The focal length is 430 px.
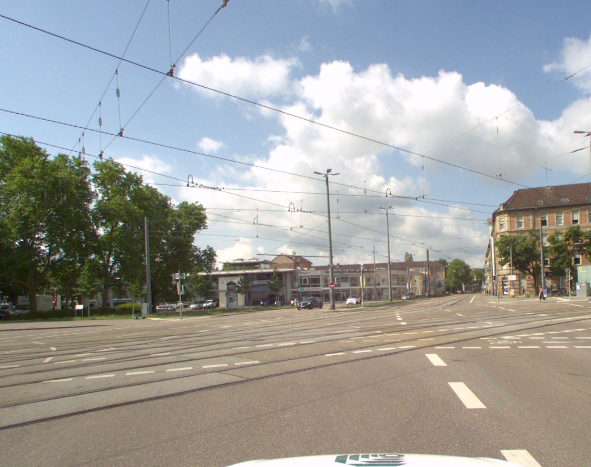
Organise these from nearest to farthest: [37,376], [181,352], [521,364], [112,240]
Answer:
[521,364], [37,376], [181,352], [112,240]

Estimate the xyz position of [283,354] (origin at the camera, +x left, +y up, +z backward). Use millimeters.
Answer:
(245, -2957, -10339)

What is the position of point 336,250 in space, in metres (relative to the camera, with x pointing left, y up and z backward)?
(-4.36, -1.74, -42.96)

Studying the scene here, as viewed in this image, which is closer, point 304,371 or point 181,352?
point 304,371

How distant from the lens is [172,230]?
225 feet

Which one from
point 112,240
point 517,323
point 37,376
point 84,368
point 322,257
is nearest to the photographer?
point 37,376

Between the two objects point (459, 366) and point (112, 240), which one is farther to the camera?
point (112, 240)

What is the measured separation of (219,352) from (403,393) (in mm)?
7184

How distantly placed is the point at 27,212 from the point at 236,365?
148 feet

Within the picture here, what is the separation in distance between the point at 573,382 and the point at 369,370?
3470 millimetres

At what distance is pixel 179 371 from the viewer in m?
8.85

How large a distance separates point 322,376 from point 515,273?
73952 millimetres

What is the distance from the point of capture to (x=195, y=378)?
7889 millimetres

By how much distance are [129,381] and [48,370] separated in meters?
3.33

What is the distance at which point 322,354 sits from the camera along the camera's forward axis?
10.1 m

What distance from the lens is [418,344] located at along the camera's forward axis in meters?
10.7

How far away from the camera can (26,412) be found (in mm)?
6074

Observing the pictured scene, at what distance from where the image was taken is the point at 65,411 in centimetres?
600

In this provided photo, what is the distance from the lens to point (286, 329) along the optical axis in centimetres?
1914

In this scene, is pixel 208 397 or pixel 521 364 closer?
pixel 208 397

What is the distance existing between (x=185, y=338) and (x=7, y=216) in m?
40.6

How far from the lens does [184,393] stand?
673 centimetres

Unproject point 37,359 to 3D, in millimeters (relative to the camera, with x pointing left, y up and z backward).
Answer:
(7119, -3594, -12982)
